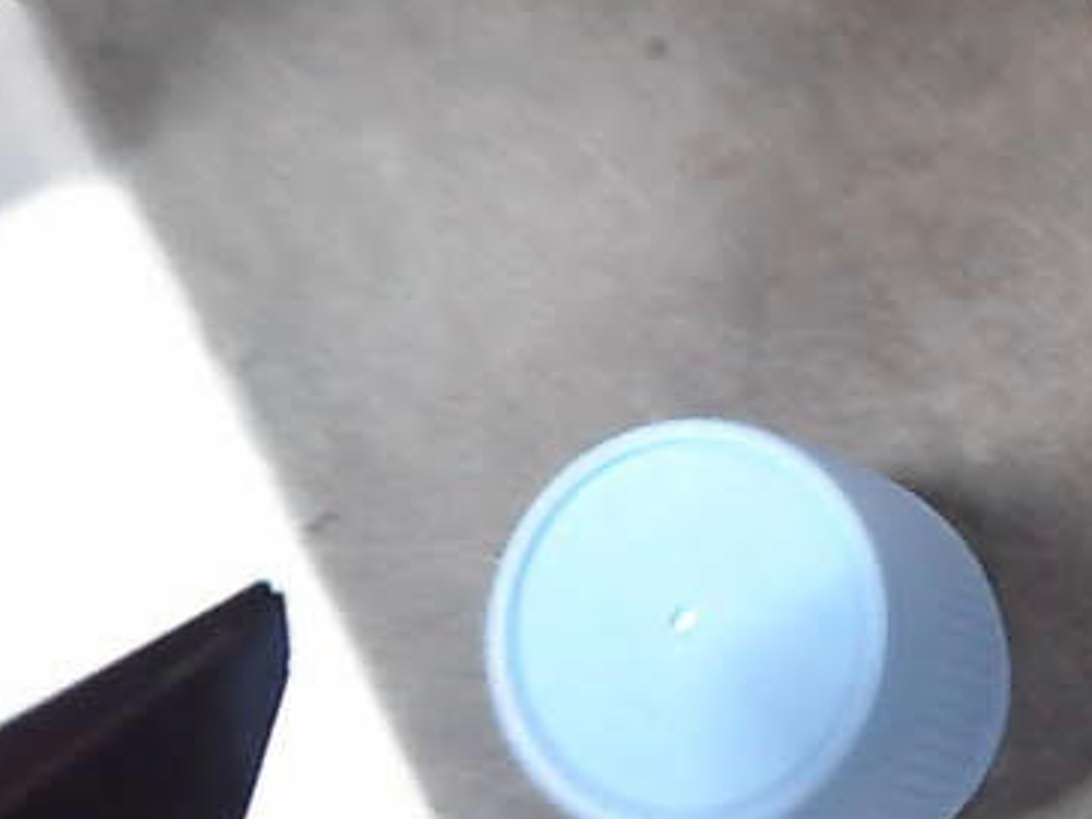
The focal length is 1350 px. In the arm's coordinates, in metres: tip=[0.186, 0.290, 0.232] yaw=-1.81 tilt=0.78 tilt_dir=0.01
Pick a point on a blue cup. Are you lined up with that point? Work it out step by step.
Blue cup: pixel (754, 652)
Where the gripper would land if it went straight down: (863, 688)
Error right in the picture ~ -0.015 m
Error up in the picture ~ 0.006 m
Picture right, in the arm's axes = (cos(yaw), sin(yaw)) = (cos(-1.81), sin(-1.81)) = (-0.237, -0.972)
Picture up, in the arm's axes = (-sin(yaw), cos(yaw)) = (0.972, -0.237)
Move = error right * picture right + error up * picture up = -0.015 * (-0.237, -0.972) + 0.006 * (0.972, -0.237) = (0.009, 0.013) m
Target = tip + move = (0.186, 0.290) + (0.009, 0.013) = (0.195, 0.303) m
Length of the move = sqrt(0.009**2 + 0.013**2) = 0.016 m
Lined up (within 0.02 m)? 0.016 < 0.02, so yes
